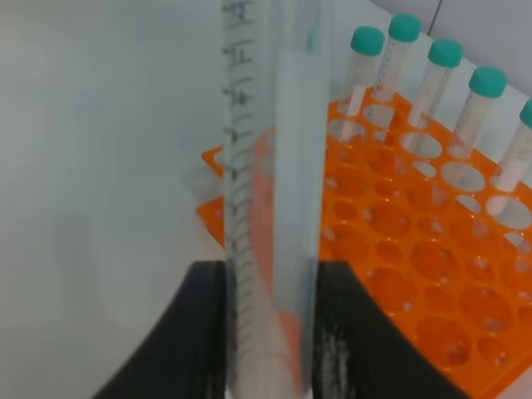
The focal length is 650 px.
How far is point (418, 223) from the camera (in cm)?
39.1
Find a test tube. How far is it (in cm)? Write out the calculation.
Location: (487, 83)
Endpoints: (451, 155), (495, 68)
Size in the image = √((495 − 451)² + (155 − 68)²) = 97 px
Physical size ≈ 6.6 cm
Distance = focal length × physical size ÷ size in the image = 650 × 6.6 ÷ 97 = 44.2 cm
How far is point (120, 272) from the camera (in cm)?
40.0
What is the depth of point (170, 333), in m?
0.091
